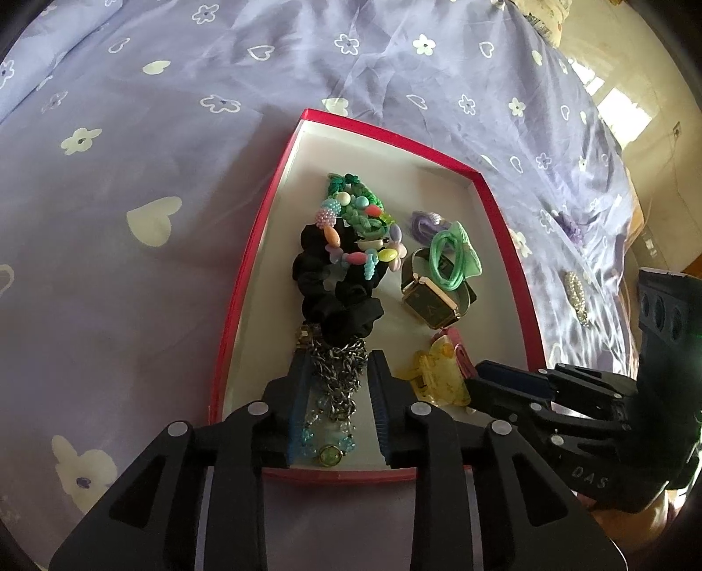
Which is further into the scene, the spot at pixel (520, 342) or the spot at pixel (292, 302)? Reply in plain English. Seen from the camera, of the spot at pixel (520, 342) and the spot at pixel (292, 302) the further one is the spot at pixel (520, 342).
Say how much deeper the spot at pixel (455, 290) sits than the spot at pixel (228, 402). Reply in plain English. The depth offset of the spot at pixel (455, 290) relative to the spot at pixel (228, 402) is 78 mm.
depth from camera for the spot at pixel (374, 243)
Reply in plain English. The scene depth at the spot at pixel (374, 243) is 157 mm.
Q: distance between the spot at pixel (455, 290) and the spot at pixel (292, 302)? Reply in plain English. A straight line from the spot at pixel (455, 290) to the spot at pixel (292, 302) would be 118 mm long.
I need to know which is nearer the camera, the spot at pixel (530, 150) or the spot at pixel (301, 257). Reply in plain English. Between the spot at pixel (301, 257) and the spot at pixel (530, 150), the nearer to the camera turns out to be the spot at pixel (301, 257).
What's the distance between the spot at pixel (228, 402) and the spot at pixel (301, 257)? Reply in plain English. A string stretched from the spot at pixel (228, 402) to the spot at pixel (301, 257) would measure 82 mm.
